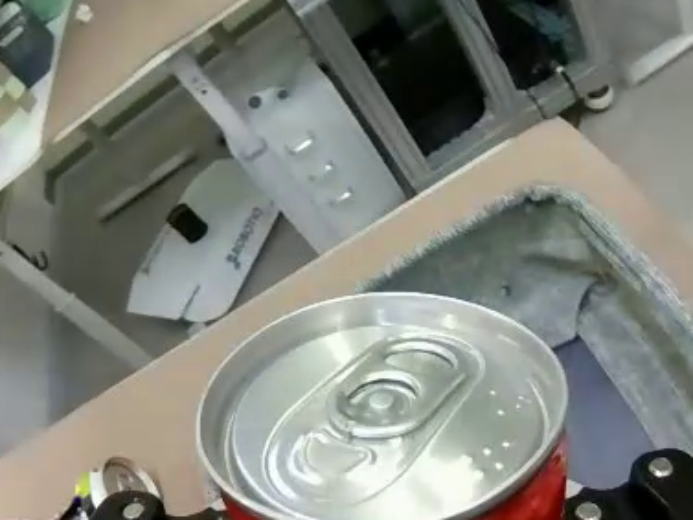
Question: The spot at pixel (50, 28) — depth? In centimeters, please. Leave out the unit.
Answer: 173.5

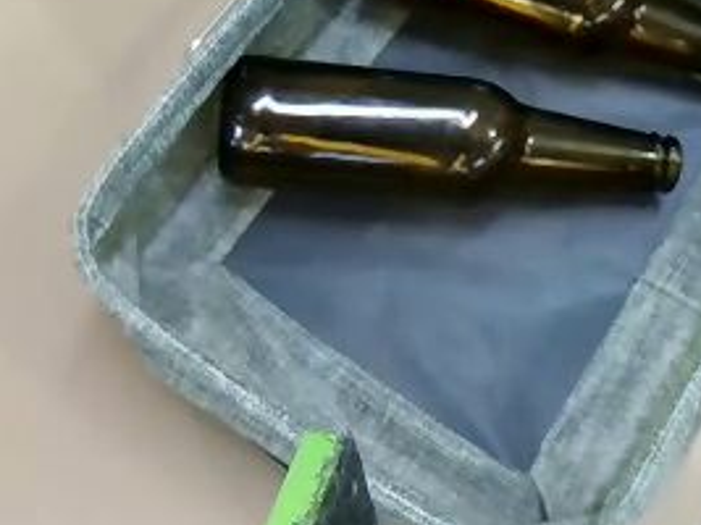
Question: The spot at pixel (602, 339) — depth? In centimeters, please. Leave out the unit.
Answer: 39.2

